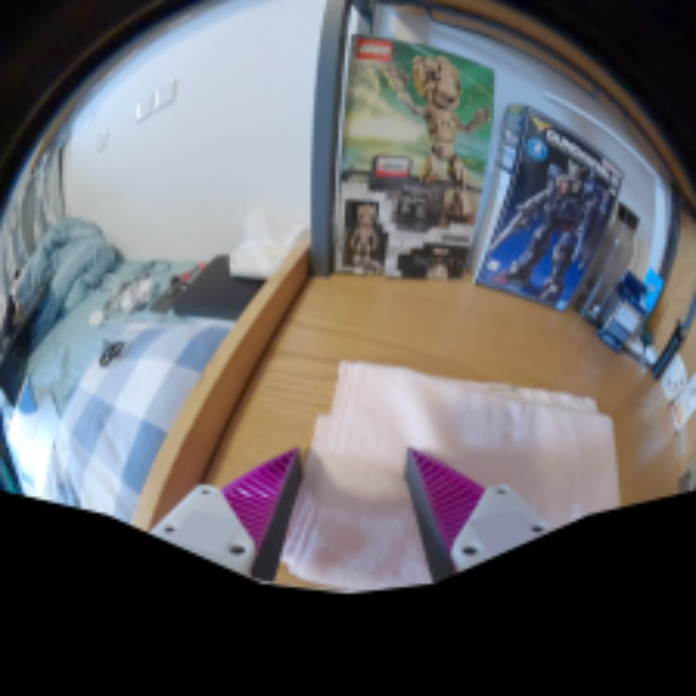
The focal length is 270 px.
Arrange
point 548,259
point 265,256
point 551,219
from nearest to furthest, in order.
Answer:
point 551,219, point 548,259, point 265,256

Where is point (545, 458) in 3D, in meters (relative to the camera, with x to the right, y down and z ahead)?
(0.183, 0.104, 0.186)

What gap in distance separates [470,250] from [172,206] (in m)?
0.740

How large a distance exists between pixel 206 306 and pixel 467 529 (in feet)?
1.821

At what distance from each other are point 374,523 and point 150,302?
68.6 cm

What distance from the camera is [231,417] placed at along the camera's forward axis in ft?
0.738

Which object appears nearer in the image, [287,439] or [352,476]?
[352,476]

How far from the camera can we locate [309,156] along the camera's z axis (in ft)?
1.420

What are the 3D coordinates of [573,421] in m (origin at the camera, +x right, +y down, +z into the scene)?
(0.249, 0.082, 0.213)

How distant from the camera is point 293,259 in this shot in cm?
33.5

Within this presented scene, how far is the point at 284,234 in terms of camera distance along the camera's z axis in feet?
1.709

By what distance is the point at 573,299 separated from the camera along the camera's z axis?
15.63 inches

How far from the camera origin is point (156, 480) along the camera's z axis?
0.139 meters

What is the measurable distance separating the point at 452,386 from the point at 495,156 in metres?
0.312

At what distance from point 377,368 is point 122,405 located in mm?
316

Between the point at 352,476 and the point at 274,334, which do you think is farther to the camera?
the point at 274,334

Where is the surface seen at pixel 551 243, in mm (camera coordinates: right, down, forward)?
(300, -152, 294)

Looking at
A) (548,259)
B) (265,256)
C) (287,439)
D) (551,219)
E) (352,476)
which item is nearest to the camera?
(352,476)

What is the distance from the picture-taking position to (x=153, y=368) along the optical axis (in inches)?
10.92

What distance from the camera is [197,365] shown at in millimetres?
279

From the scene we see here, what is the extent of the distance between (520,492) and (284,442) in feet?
0.680

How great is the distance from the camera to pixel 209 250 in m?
0.646

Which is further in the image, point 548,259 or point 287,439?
point 548,259
